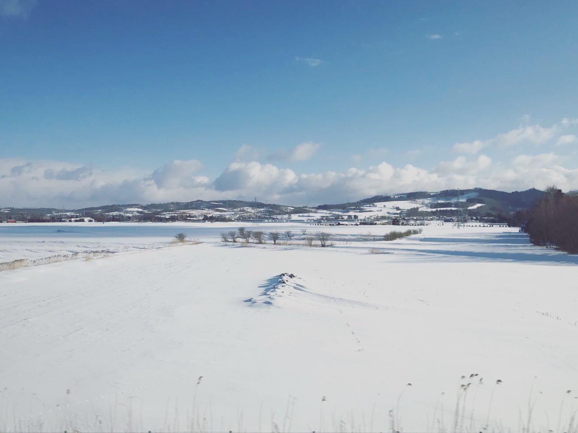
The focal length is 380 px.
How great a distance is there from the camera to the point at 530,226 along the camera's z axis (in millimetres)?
63821

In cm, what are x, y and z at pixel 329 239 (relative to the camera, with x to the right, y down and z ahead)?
(795, 464, 7240)

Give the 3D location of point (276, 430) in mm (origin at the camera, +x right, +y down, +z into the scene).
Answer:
(-196, 3575, 6201)

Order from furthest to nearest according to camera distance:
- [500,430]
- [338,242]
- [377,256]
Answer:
[338,242] > [377,256] > [500,430]

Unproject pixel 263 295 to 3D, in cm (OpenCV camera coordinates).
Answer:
(-123, 389, 1831)

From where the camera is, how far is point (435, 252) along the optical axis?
47944 mm

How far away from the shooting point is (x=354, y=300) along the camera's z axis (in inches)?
664

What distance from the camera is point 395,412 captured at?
6.84 meters

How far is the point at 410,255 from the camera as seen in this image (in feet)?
150

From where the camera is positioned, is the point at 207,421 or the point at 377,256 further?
the point at 377,256

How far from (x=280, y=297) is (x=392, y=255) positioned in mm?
30703

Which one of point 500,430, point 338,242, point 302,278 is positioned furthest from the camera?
point 338,242

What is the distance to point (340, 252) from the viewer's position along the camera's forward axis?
49.6 metres

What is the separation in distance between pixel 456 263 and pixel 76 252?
4340 centimetres

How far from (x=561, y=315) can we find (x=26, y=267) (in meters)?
33.0

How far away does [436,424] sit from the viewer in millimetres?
6411

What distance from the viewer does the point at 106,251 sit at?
151 ft

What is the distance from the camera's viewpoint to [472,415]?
21.8 ft

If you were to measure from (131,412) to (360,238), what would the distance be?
73039 mm

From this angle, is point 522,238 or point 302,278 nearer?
point 302,278

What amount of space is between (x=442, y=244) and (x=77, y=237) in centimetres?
6881

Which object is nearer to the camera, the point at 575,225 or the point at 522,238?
the point at 575,225

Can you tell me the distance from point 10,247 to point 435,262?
171ft
